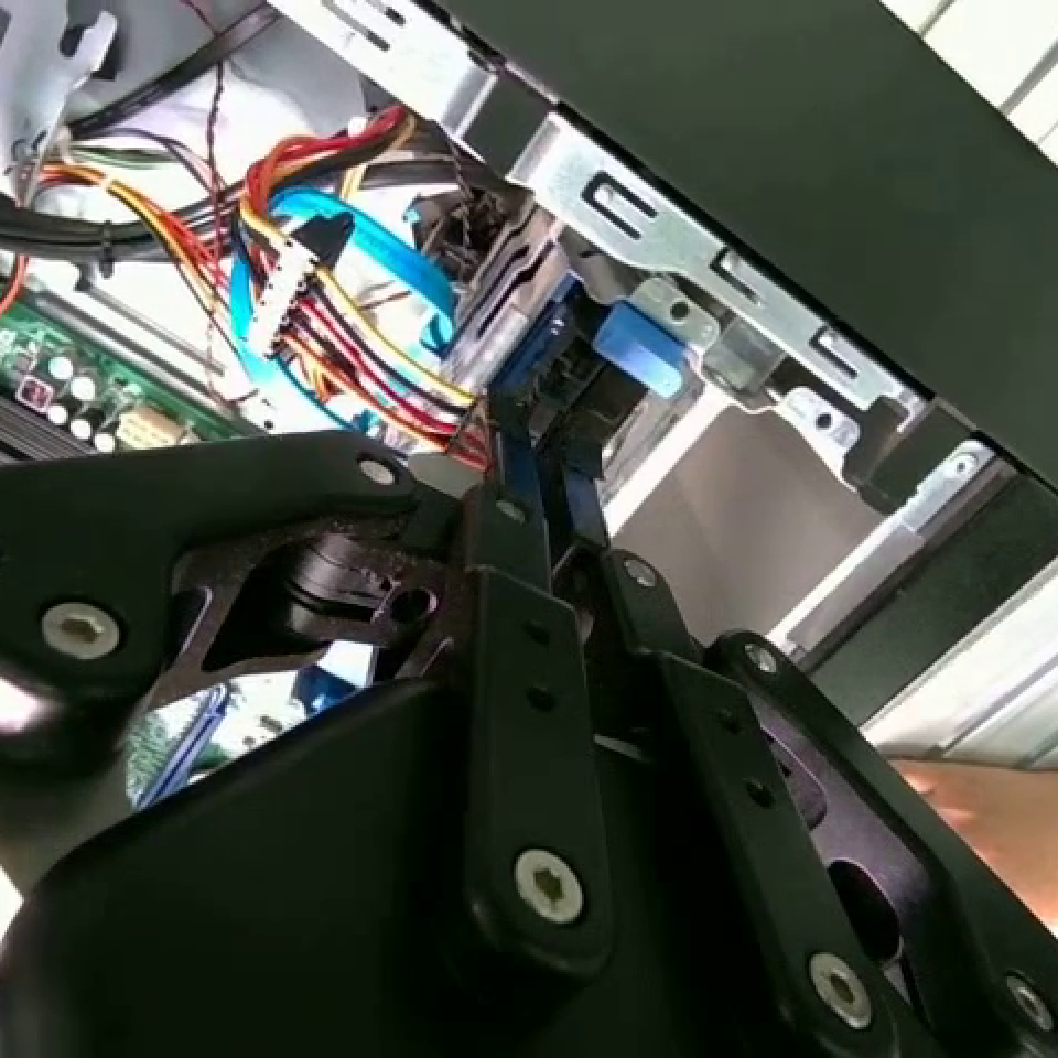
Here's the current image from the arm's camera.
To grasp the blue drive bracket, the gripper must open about 0.010 m.
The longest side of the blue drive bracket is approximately 0.017 m.
